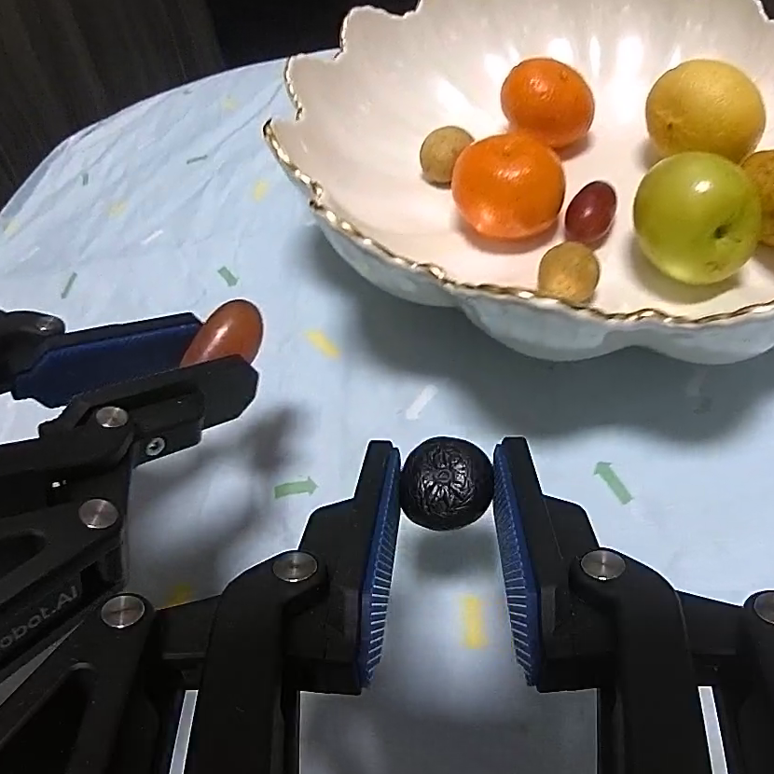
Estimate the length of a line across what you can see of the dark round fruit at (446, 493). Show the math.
True span ≈ 2.1 cm
Edges: (446, 436), (446, 531)
Span in pixels = 531 - 436 = 95 px
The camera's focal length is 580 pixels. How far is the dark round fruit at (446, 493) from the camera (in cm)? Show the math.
Distance = focal length * true span / span in pixels = 580 * 2.1 / 95 = 12.8 cm
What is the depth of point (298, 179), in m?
0.191
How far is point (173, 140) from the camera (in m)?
0.348
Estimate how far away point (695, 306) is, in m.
0.197
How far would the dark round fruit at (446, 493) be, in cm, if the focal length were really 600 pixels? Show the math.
Distance = focal length * true span / span in pixels = 600 * 2.1 / 95 = 13.3 cm
